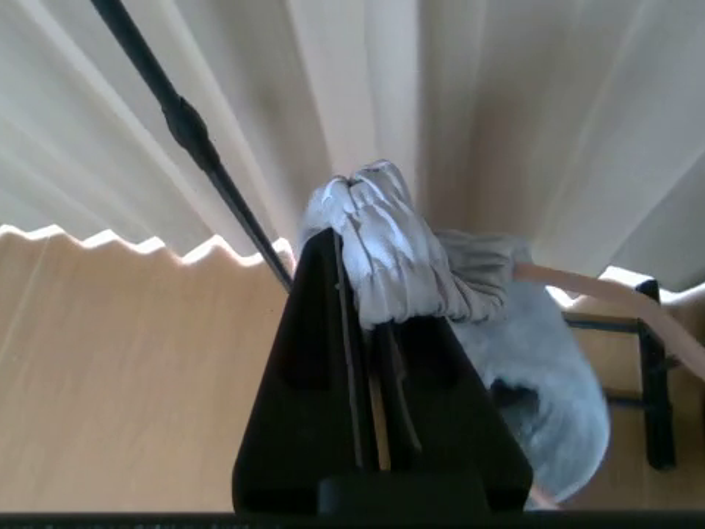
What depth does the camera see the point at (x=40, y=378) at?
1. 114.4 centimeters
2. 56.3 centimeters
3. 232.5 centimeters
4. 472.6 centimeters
1
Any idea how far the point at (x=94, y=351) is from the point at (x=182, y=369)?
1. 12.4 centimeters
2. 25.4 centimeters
2
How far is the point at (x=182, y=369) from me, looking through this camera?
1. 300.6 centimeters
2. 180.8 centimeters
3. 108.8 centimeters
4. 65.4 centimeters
3
